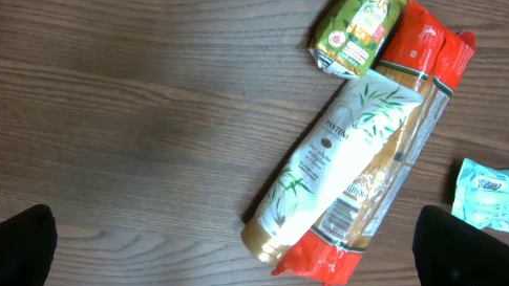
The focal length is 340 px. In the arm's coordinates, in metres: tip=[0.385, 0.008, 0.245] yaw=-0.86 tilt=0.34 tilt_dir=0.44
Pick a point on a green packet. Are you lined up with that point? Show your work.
Green packet: pixel (357, 24)
Going straight down, the gripper lands at: (203, 105)
Offset right in the picture ≈ 0.133 m
Offset up in the picture ≈ 0.079 m
Picture right, in the arm's axes = (cos(yaw), sin(yaw)) = (cos(-0.86), sin(-0.86)) = (0.652, -0.758)
Picture up, in the arm's axes = (-sin(yaw), cos(yaw)) = (0.758, 0.652)
Move = offset right × picture right + offset up × picture up = 0.133 × (0.652, -0.758) + 0.079 × (0.758, 0.652) = (0.147, -0.049) m
New position = tip + move = (0.385, 0.008) + (0.147, -0.049) = (0.532, -0.041) m
Distance to move = √(0.147² + (-0.049)²) = 0.155 m
Lined up (within 0.02 m)? 0.155 ≥ 0.02, so no
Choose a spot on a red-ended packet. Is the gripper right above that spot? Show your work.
Red-ended packet: pixel (429, 52)
Going straight down, the gripper lands at: (203, 105)
Offset right in the picture ≈ 0.201 m
Offset up in the picture ≈ 0.056 m
Picture right, in the arm's axes = (cos(yaw), sin(yaw)) = (cos(-0.86), sin(-0.86)) = (0.652, -0.758)
Picture up, in the arm's axes = (-sin(yaw), cos(yaw)) = (0.758, 0.652)
Move = offset right × picture right + offset up × picture up = 0.201 × (0.652, -0.758) + 0.056 × (0.758, 0.652) = (0.173, -0.116) m
New position = tip + move = (0.385, 0.008) + (0.173, -0.116) = (0.558, -0.108) m
Distance to move = √(0.173² + (-0.116)²) = 0.208 m
Lined up (within 0.02 m)? 0.208 ≥ 0.02, so no
